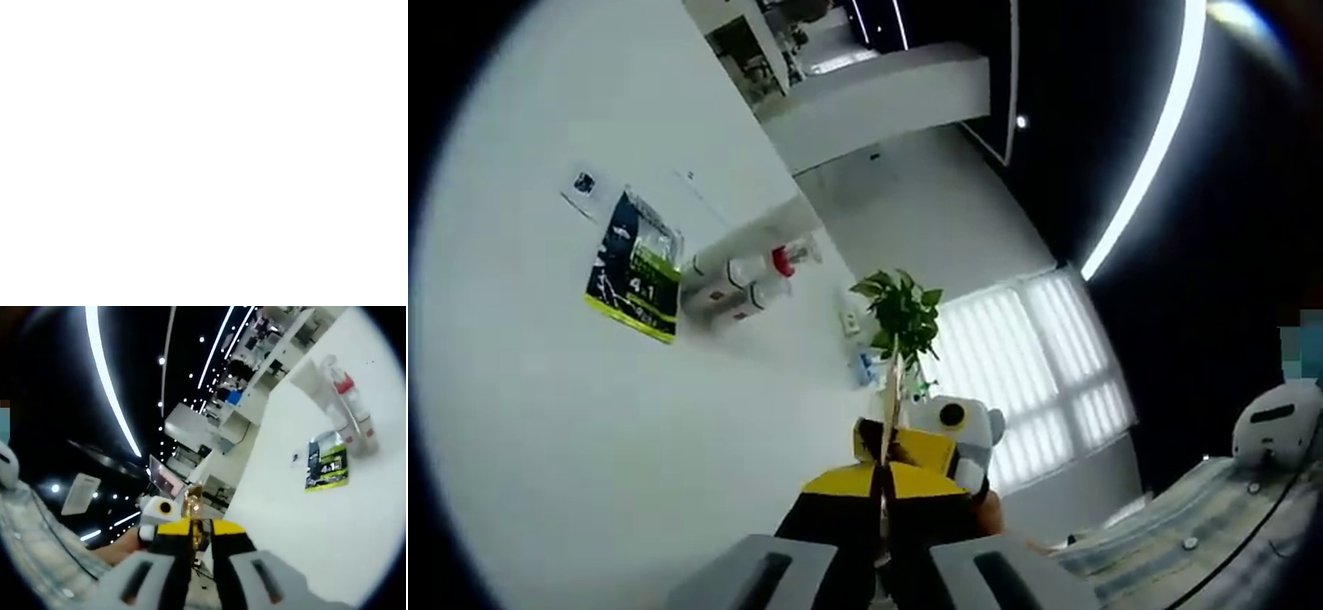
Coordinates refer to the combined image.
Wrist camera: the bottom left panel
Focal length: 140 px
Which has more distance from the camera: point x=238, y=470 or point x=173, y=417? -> point x=173, y=417
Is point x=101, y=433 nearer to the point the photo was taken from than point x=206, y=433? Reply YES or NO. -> YES
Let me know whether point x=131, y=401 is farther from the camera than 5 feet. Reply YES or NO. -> YES
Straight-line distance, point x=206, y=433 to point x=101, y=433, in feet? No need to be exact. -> 11 feet
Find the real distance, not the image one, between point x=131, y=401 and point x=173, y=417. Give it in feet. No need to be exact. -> 7 feet
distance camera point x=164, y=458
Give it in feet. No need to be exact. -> 18 feet
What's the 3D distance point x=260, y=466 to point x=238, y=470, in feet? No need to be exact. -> 6 feet
